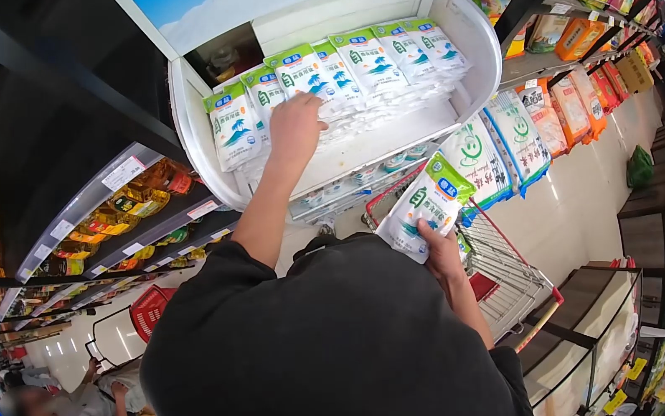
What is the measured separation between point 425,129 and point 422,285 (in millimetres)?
437

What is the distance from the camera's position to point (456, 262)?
0.408 m

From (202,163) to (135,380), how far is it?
1.095 meters

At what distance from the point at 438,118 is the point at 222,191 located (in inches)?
22.47

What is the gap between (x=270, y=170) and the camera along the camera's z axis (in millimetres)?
407

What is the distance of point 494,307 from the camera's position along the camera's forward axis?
0.819m

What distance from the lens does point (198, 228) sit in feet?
3.557

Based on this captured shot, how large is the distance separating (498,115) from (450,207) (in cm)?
100.6

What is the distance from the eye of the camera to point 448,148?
103.4 cm

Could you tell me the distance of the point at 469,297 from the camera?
412 mm

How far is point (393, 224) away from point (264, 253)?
22.7 cm

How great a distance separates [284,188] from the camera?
40.3cm

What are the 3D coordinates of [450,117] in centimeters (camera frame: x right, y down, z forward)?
(33.0, -24.9, 63.1)

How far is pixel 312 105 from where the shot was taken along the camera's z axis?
0.409 meters

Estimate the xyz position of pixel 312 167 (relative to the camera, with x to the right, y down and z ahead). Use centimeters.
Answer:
(-5.1, -10.1, 64.1)

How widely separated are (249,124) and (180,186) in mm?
311

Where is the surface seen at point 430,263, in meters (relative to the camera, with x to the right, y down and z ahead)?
(0.177, 0.102, 0.433)

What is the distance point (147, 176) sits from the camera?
54.6 centimetres
